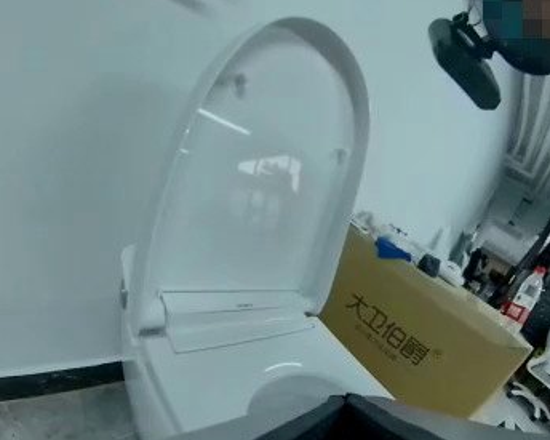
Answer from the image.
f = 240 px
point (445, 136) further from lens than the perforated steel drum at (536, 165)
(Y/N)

Perforated steel drum not visible

